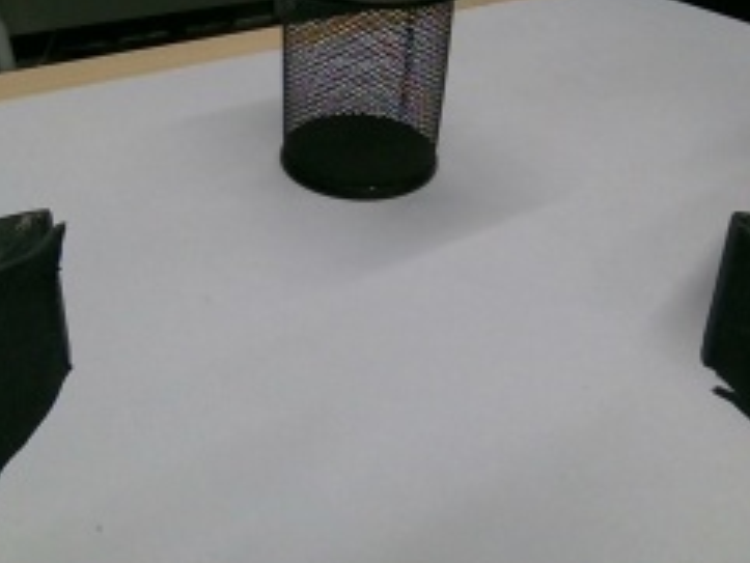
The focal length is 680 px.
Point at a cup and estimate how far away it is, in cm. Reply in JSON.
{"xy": [340, 132], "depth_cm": 31.2}
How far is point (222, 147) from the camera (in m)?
0.37
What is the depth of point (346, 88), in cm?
29.9
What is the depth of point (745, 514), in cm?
19.9
